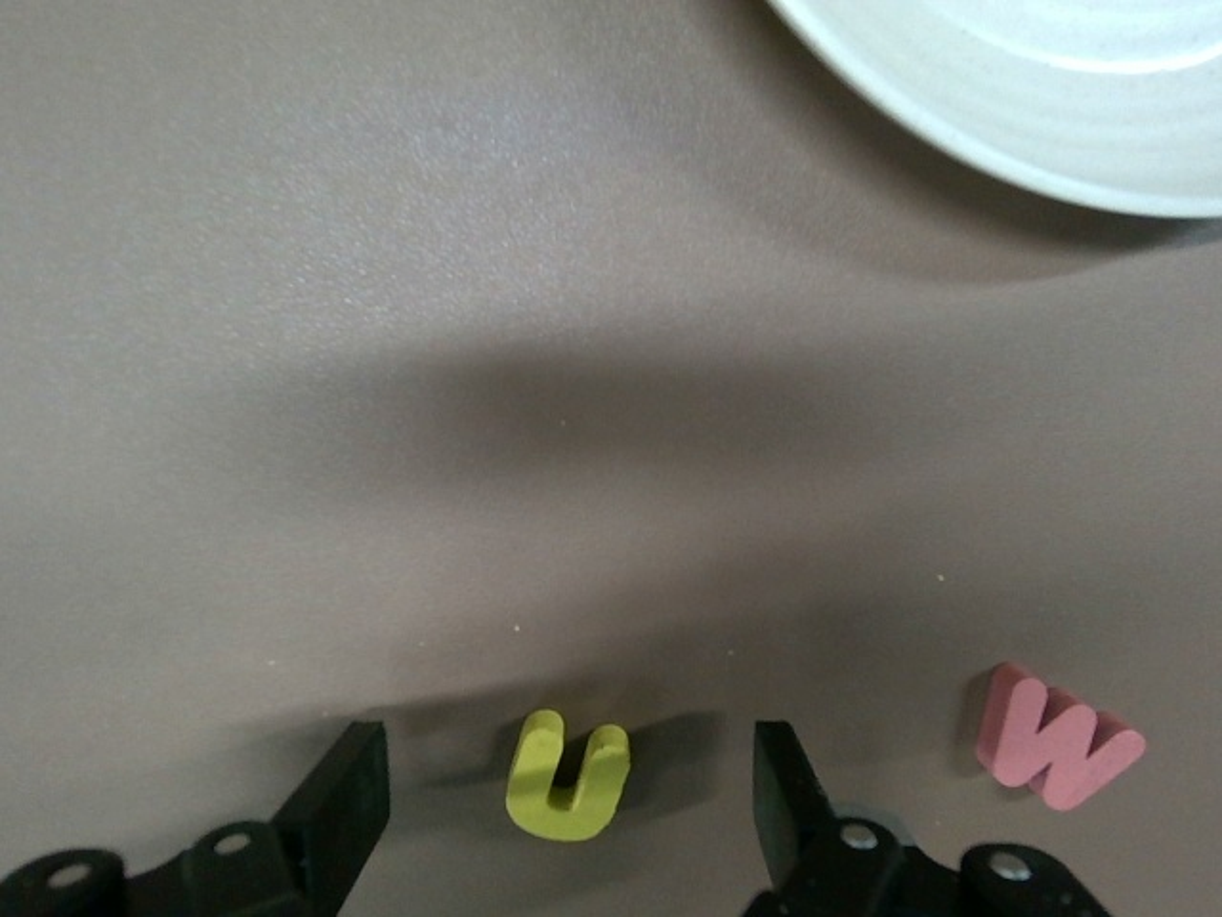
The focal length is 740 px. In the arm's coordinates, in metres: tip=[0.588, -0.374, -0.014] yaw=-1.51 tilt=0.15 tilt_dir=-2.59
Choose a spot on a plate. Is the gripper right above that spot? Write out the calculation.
Plate: at (1079, 100)
Where the gripper would land: (570, 746)
Gap right in the image ≈ 0.096 m
Gap up in the image ≈ 0.130 m
Image right, in the arm's axes = (cos(yaw), sin(yaw)) = (cos(-1.51), sin(-1.51)) = (0.061, -0.998)
Image up, in the arm's axes = (-sin(yaw), cos(yaw)) = (0.998, 0.061)
Move = gap right · image right + gap up · image up = 0.096 · (0.061, -0.998) + 0.130 · (0.998, 0.061) = (0.136, -0.088) m
Target = tip + move = (0.588, -0.374) + (0.136, -0.088) = (0.724, -0.462) m
Length of the move = √(0.136² + (-0.088)²) = 0.162 m
Lined up (within 0.02 m)? 0.162 ≥ 0.02, so no
